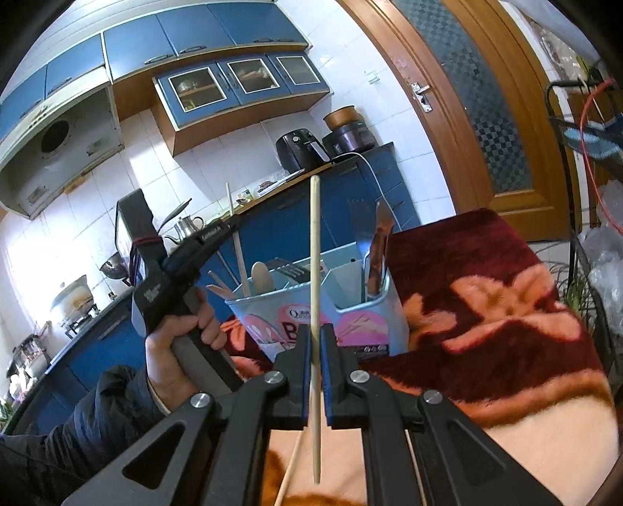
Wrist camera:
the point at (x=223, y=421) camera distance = 0.06 m
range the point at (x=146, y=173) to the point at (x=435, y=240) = 1.39 m
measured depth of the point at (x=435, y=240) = 0.37 m
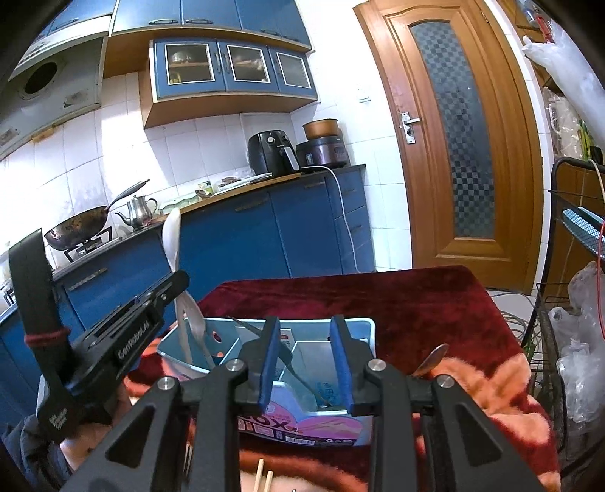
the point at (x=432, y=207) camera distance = 1.12 m
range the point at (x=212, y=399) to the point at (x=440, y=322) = 0.30 m
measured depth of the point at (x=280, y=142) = 1.12 m
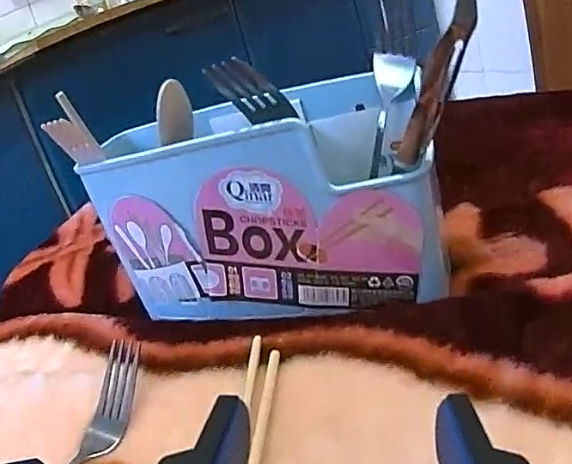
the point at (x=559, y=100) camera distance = 0.45 m
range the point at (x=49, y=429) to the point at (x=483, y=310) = 0.23 m
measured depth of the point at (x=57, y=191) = 0.81 m
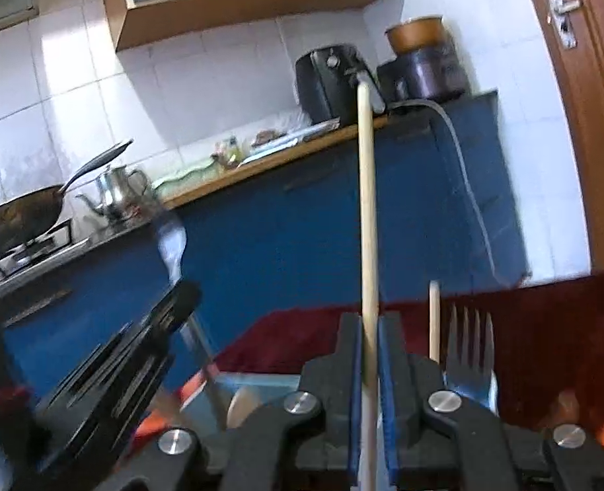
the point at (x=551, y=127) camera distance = 1.17 m
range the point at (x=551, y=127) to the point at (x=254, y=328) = 1.23 m
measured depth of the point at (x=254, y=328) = 0.57 m
